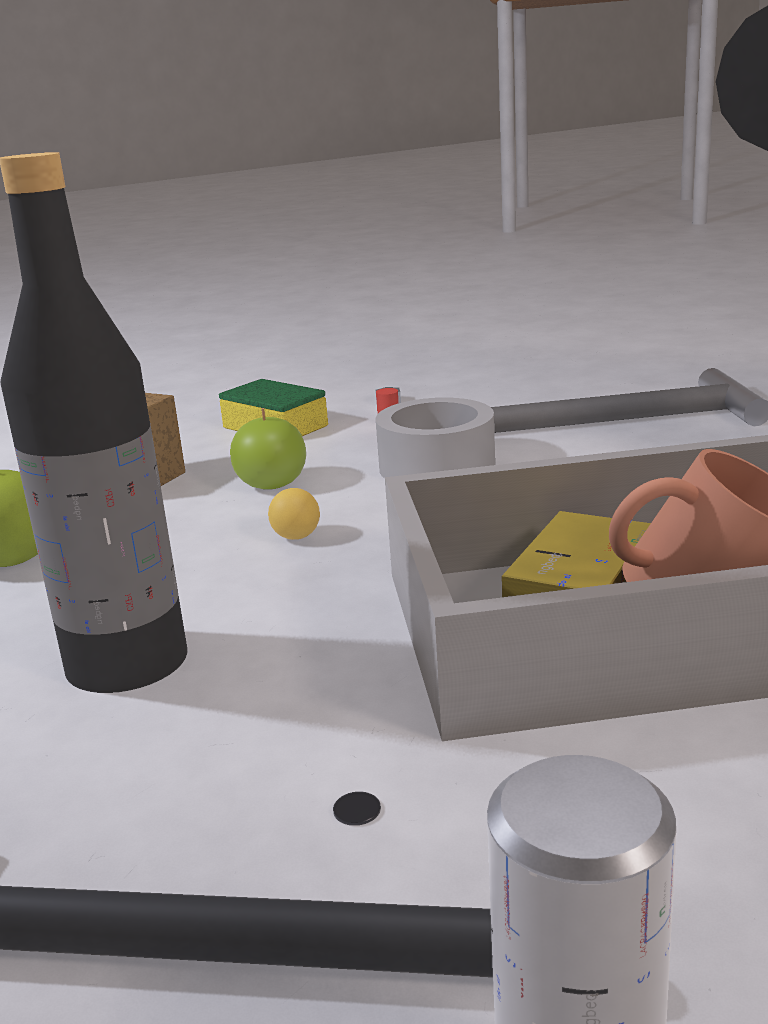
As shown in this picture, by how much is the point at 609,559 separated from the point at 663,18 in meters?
5.19

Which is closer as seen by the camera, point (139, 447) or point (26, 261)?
point (26, 261)

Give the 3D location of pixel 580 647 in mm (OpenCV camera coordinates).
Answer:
(102, 70, 538)

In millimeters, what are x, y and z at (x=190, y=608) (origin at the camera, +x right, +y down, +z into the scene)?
(-132, 66, 709)

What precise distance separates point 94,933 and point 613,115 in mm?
5230

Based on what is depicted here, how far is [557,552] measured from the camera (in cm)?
63.8

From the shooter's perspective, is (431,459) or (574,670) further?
(431,459)

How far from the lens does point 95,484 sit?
567 mm

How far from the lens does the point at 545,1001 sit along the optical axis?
294 mm

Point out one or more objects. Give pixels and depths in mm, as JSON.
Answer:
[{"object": "hammer", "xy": [638, 405], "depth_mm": 992}, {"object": "bottle", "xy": [85, 454], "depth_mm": 560}]

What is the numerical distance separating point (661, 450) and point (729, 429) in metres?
0.28

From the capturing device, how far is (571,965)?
285 millimetres

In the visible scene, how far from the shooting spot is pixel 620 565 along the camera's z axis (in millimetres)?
616

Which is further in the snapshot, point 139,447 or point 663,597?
point 139,447

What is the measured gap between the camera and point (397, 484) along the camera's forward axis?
69.0 centimetres

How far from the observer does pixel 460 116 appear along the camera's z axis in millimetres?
4562

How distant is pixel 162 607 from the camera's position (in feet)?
2.02

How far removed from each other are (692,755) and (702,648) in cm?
5.8
